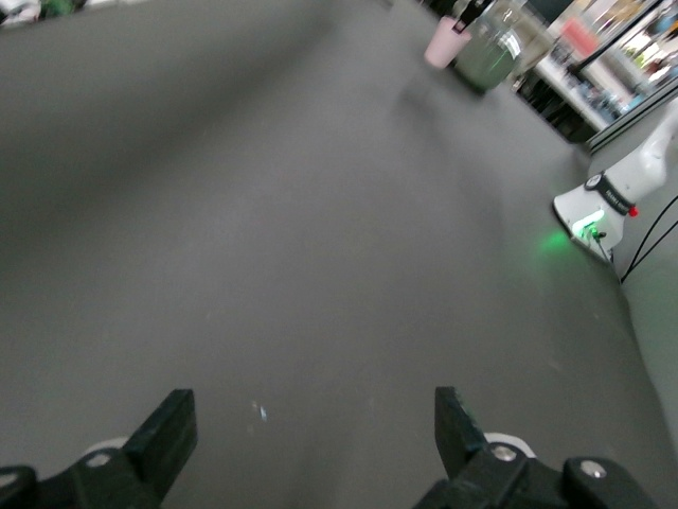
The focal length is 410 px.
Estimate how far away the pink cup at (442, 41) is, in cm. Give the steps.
Physical size ≈ 7.8 cm
Endpoints: (434, 34), (456, 53)
Size in the image = √((456 - 434)² + (53 - 34)²) = 29 px
Distance = focal length · physical size / size in the image = 410 · 7.8 / 29 = 110.3 cm
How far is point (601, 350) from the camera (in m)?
0.81
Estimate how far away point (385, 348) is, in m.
0.50
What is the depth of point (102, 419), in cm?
30.2
